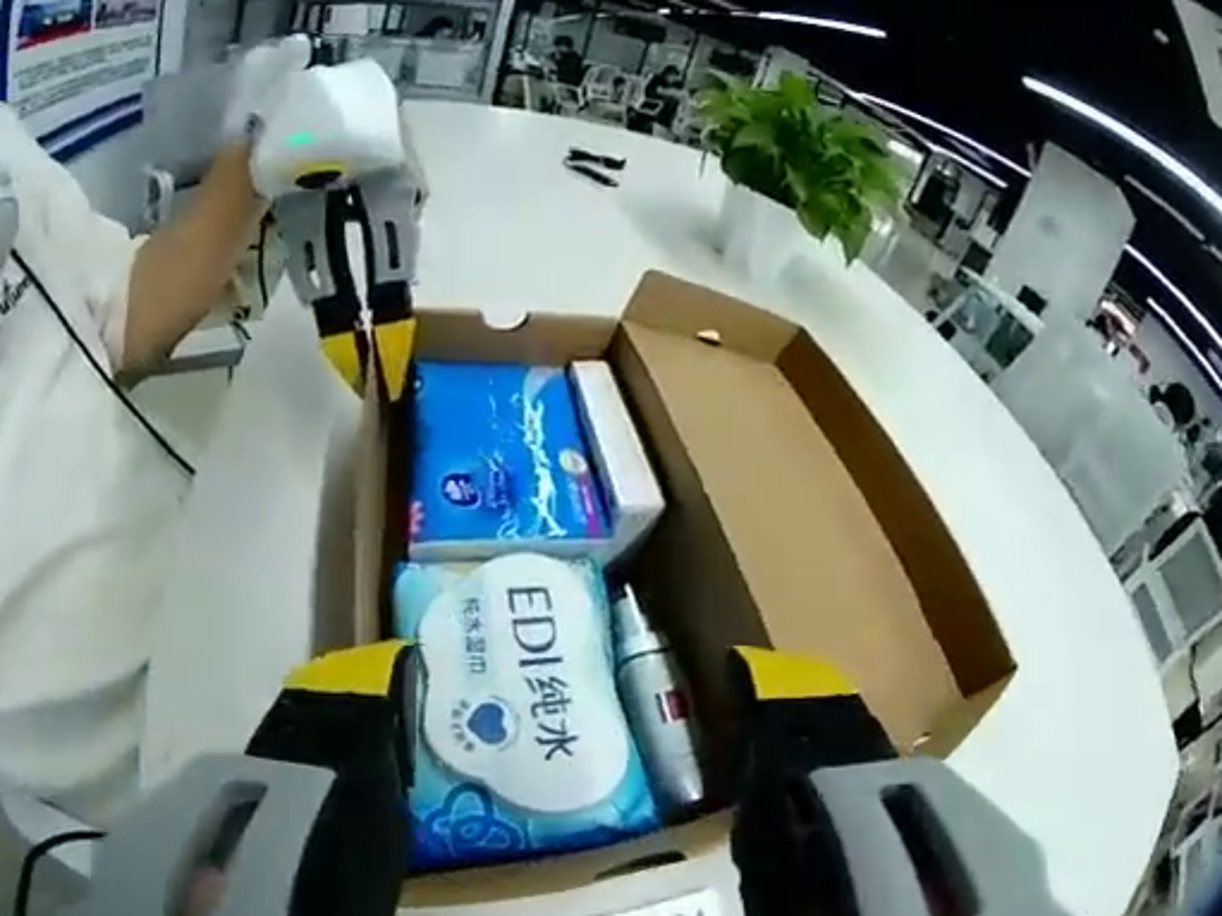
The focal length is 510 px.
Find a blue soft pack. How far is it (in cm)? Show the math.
Pixel: (503, 477)
Edges: (414, 461), (589, 461)
Size in the image = 589 − 414 = 175 px
Actual size ≈ 9.2 cm
Depth = focal length × actual size / size in the image = 510 × 9.2 / 175 = 26.8 cm
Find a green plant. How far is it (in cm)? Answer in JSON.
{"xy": [785, 147], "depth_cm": 58.2}
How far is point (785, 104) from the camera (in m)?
0.558
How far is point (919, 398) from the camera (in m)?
0.592
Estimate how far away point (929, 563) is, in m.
0.239
